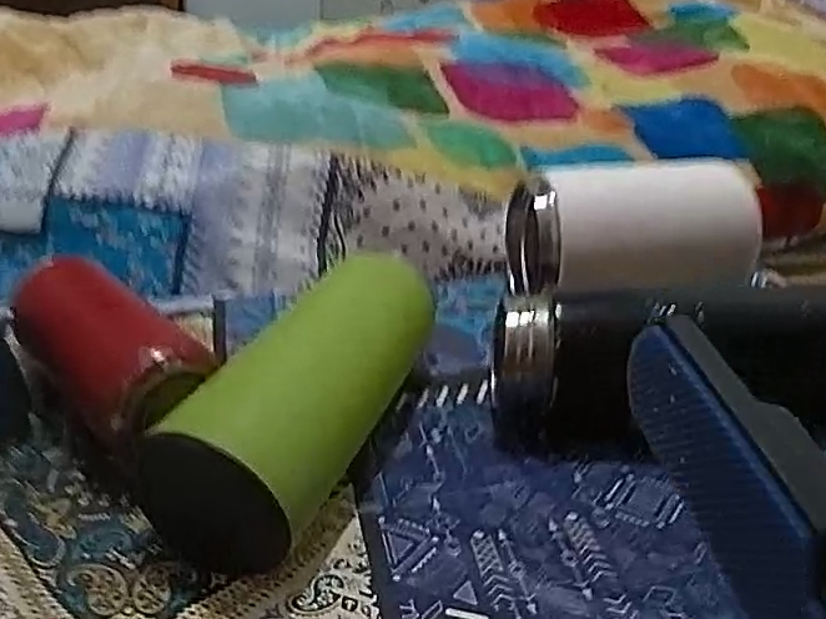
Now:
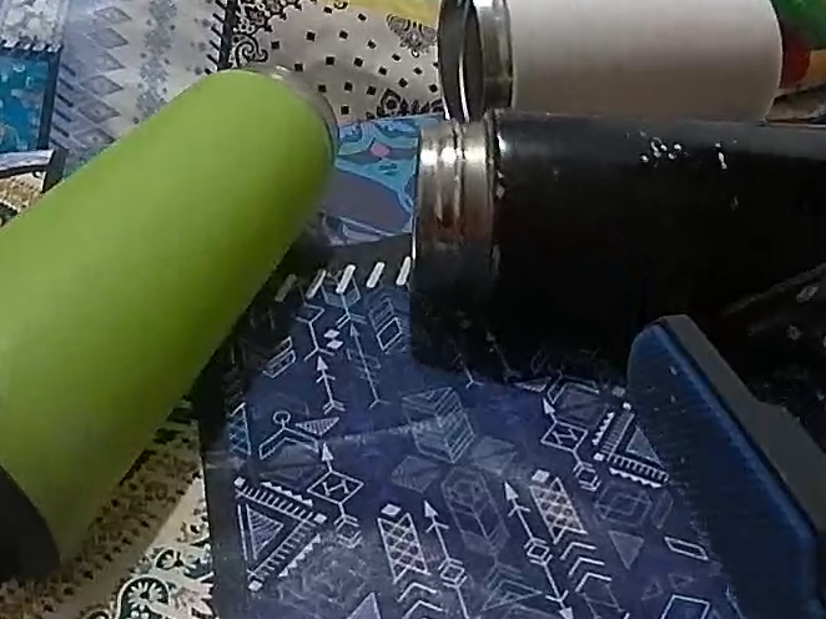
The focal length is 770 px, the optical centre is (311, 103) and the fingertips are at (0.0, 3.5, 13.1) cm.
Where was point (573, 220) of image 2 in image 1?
[603, 355]
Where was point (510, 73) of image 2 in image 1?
[559, 254]
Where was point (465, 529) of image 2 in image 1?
[524, 546]
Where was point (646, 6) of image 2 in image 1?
[660, 208]
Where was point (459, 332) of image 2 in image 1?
[520, 430]
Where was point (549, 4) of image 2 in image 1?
[588, 205]
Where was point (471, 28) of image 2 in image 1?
[530, 221]
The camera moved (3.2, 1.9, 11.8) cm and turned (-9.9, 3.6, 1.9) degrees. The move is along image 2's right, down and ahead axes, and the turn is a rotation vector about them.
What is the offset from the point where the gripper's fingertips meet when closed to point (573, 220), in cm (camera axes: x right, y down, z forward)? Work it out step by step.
Match in image 1: (603, 355)
Lens distortion: too large to triangulate
Depth by eye ≈ 19.5 cm
Right of the camera ≈ 7.0 cm
Down from the camera ≈ 3.1 cm
From the fingertips = (right, down, depth) - fingertips = (7.0, 3.1, 19.5) - (0.0, 3.5, 13.1) = (7.0, -0.4, 6.4) cm
Is that point where the fingertips would close? no
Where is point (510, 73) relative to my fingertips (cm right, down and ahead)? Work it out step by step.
Match in image 1: (559, 254)
Lens distortion: too large to triangulate
Depth by eye ≈ 26.7 cm
Right of the camera ≈ 7.1 cm
Down from the camera ≈ -1.1 cm
From the fingertips = (right, down, depth) - fingertips = (7.1, -1.1, 26.7) - (0.0, 3.5, 13.1) = (7.1, -4.6, 13.6) cm
Is that point where the fingertips would close? no
